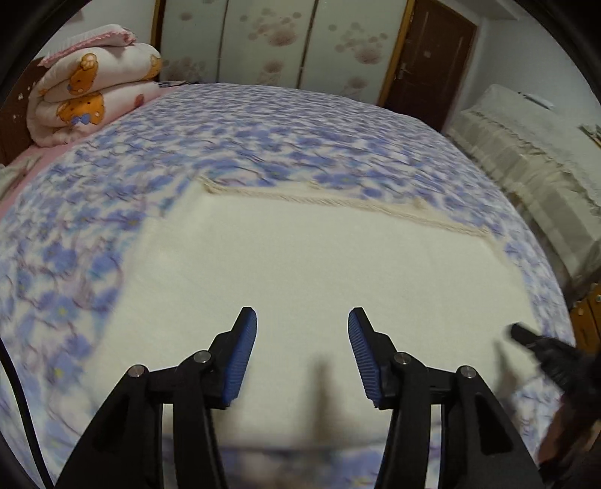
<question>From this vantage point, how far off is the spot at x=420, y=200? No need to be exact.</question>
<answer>Around 36 cm</answer>
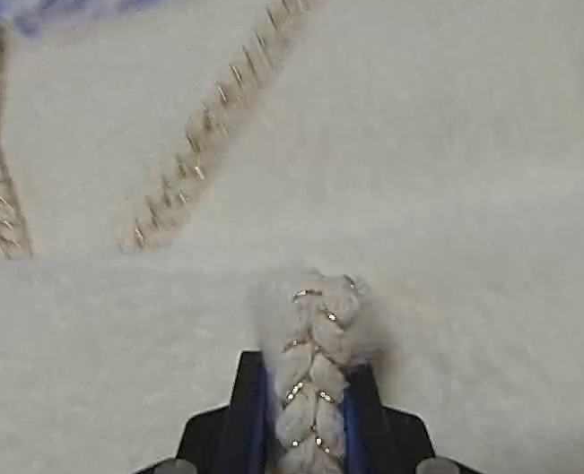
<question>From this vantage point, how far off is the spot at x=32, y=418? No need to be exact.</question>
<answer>Around 15 cm</answer>
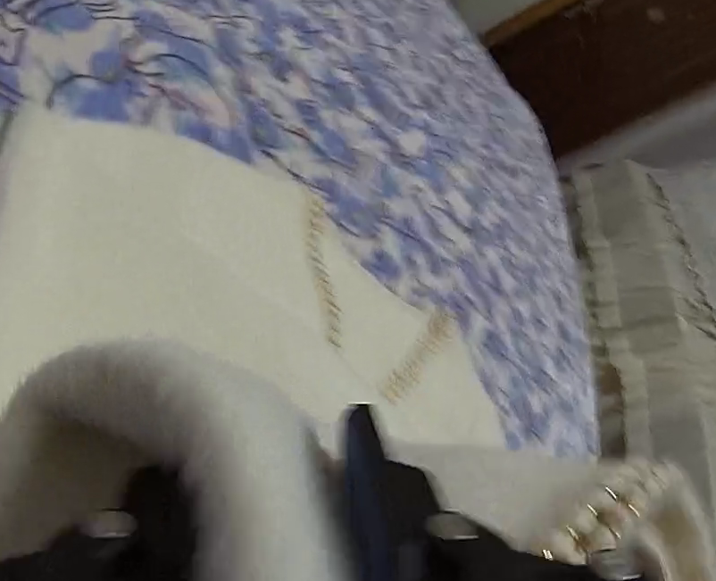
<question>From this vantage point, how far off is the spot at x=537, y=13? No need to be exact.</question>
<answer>Around 188 cm</answer>
